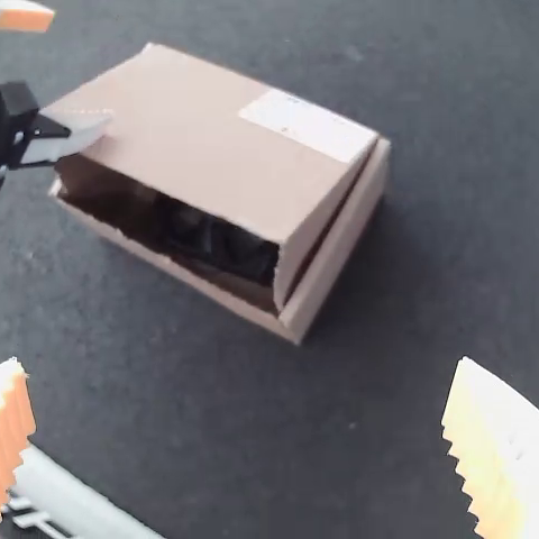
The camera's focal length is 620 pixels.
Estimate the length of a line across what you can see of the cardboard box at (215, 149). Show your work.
True span ≈ 13.7 cm
Edges: (155, 264), (253, 80)
Apparent span = √((253 - 155)² + (264 - 80)²) = 208 px
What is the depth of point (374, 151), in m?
0.357
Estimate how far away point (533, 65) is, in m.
0.436
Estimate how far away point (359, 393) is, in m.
0.404
